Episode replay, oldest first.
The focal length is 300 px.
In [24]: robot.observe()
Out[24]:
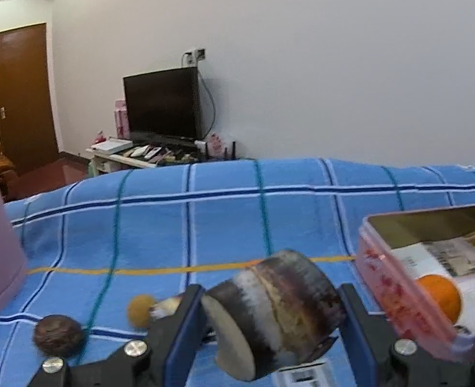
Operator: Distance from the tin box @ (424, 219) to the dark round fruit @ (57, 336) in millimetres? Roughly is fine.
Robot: 341 mm
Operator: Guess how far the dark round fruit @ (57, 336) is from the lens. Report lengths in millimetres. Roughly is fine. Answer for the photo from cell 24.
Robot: 162 mm
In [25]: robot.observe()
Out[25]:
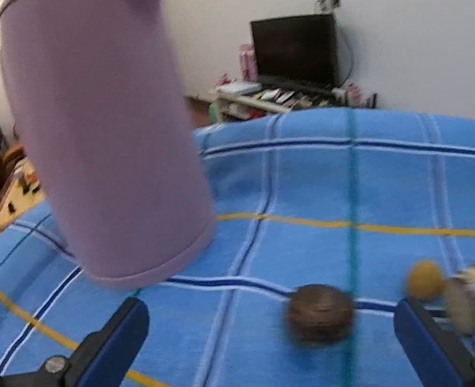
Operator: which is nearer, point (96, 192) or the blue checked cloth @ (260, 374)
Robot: the blue checked cloth @ (260, 374)
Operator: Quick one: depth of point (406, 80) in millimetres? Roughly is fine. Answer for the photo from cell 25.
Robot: 1241 mm
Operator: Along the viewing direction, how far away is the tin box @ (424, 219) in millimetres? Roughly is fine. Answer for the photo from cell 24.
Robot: 257 mm
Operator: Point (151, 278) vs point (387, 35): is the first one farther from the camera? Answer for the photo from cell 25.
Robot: no
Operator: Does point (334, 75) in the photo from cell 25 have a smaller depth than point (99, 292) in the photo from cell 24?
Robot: no
